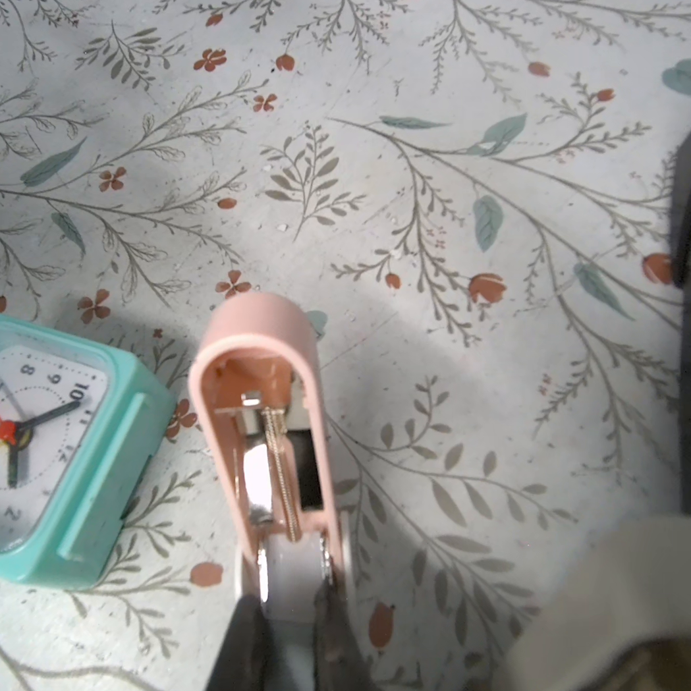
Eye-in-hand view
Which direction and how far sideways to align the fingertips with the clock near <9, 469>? Left by 2.9 inches
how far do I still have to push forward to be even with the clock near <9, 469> 1.3 inches
